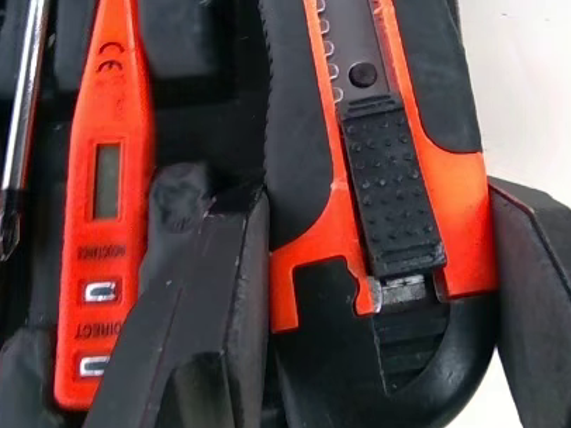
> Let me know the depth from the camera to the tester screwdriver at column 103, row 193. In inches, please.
4.8 in.
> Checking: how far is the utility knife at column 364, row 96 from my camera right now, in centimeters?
About 9.0 cm from the camera.
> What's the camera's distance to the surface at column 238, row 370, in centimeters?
It's about 6.3 cm away.
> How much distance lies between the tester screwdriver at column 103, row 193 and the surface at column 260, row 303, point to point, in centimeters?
It's about 5.7 cm.
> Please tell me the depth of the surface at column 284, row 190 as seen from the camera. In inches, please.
Somewhere near 3.5 in.
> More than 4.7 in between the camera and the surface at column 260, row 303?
no
